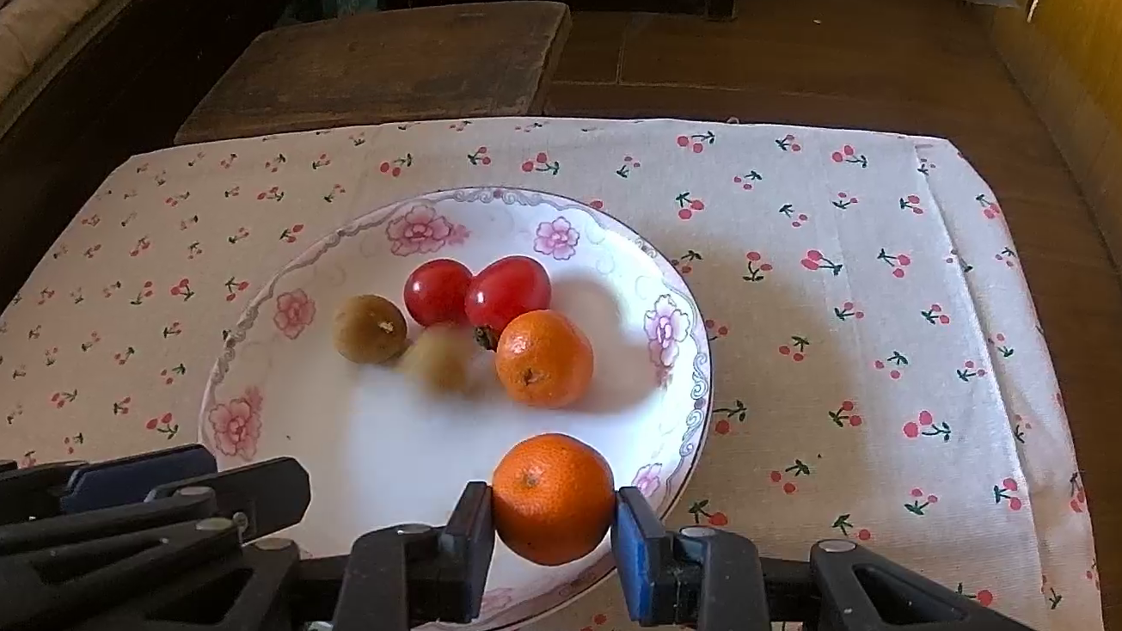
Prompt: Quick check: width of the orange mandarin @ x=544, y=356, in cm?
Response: 3.4cm

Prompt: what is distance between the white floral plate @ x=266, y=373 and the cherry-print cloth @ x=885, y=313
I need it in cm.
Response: 25.8cm

